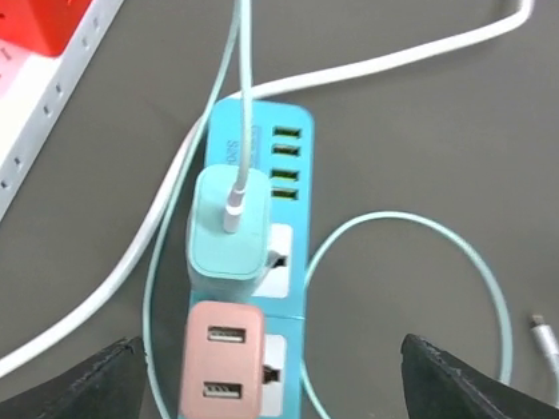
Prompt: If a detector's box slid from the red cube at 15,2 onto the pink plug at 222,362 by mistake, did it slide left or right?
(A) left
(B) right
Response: (B) right

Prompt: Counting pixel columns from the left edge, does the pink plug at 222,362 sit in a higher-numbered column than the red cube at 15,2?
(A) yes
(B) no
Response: (A) yes

